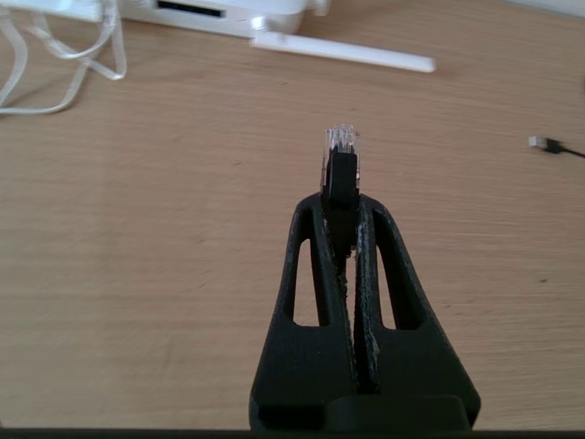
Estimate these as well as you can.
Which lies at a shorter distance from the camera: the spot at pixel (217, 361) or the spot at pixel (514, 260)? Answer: The spot at pixel (217, 361).
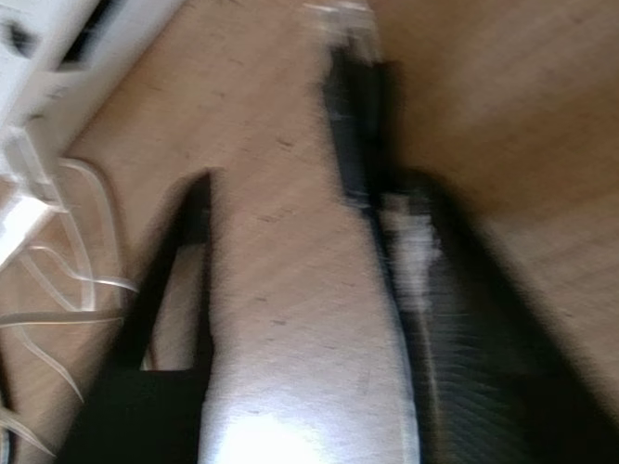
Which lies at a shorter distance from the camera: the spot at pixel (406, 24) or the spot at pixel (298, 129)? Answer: The spot at pixel (406, 24).
